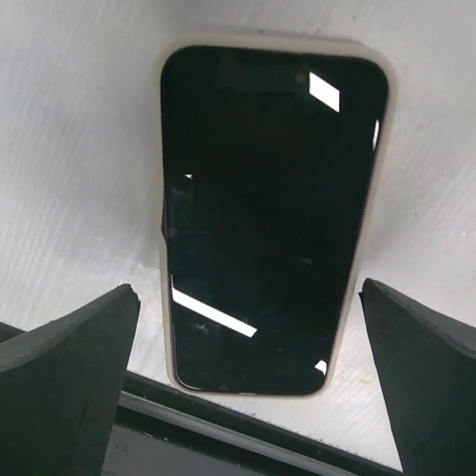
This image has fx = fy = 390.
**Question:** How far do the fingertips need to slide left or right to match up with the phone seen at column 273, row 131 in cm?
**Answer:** Right 0.8 cm.

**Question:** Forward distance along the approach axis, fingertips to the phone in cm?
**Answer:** 2.6 cm.

